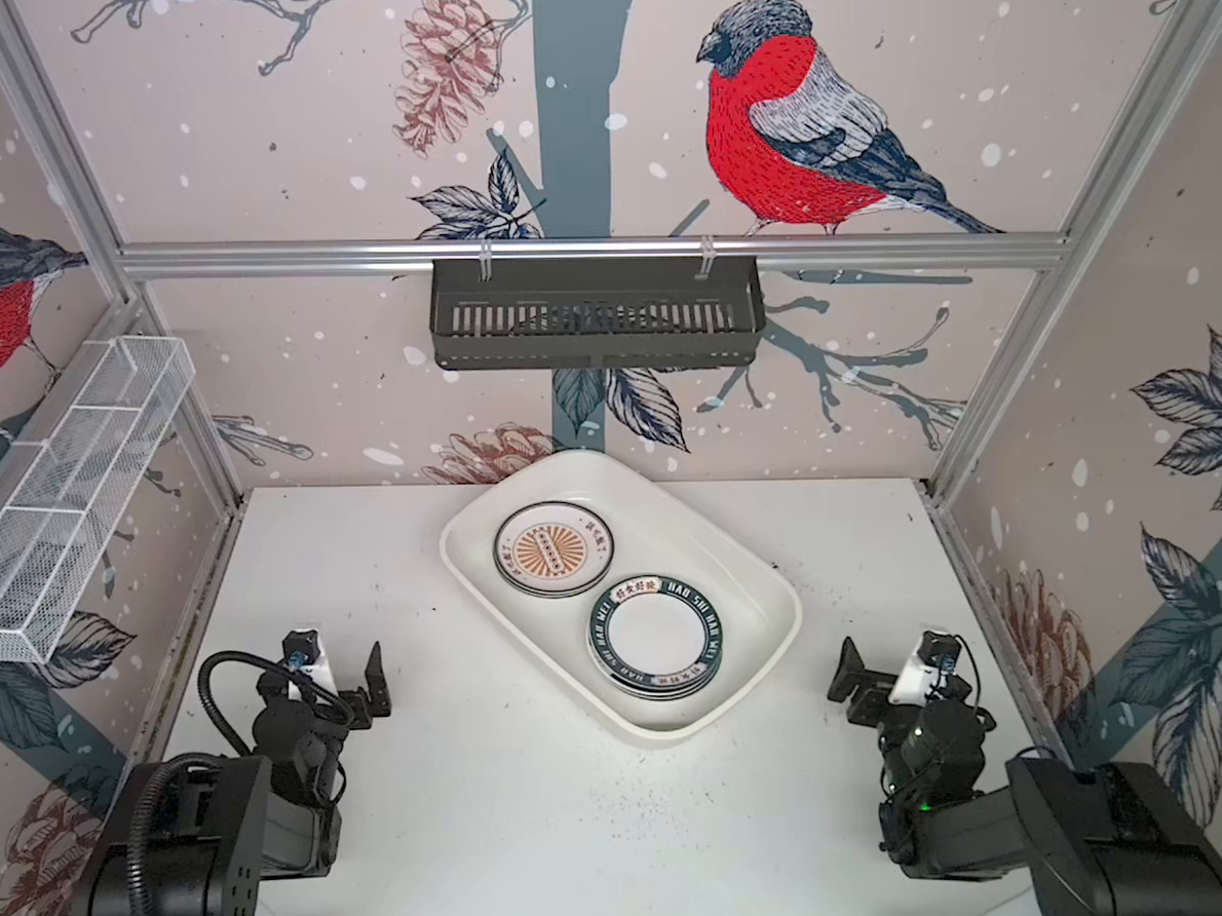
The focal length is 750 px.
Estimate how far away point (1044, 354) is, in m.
1.029
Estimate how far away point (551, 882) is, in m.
0.843
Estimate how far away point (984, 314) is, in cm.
103.3
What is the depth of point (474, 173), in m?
0.901
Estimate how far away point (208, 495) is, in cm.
123.5
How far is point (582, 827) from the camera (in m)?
0.882
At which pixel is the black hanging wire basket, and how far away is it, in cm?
(488, 313), 95.7 cm
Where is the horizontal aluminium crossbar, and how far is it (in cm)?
(428, 260), 92.0 cm
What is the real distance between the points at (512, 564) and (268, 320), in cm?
48.6
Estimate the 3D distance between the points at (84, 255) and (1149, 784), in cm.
118.1
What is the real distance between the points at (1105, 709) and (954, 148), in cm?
69.4
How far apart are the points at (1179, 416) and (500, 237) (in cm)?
78.6
